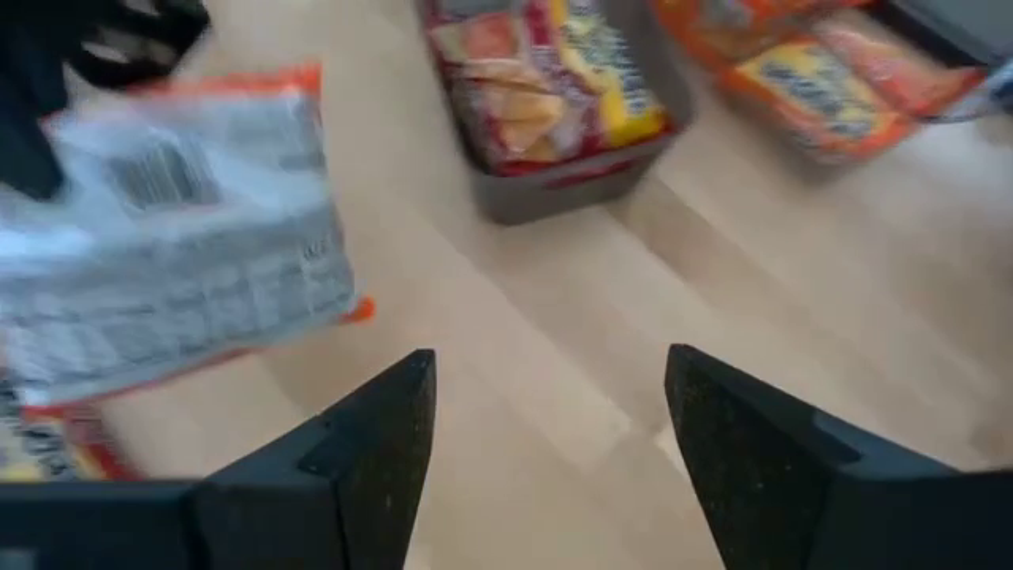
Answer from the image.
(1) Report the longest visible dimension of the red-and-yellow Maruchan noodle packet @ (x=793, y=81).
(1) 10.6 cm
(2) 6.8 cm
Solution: (1)
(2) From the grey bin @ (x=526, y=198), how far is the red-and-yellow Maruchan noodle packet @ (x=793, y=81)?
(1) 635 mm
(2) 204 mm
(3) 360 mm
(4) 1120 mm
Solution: (2)
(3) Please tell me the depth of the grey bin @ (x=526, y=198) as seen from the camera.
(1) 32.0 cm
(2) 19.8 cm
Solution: (1)
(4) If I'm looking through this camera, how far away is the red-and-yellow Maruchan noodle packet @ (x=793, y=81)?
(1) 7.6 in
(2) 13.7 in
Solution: (2)
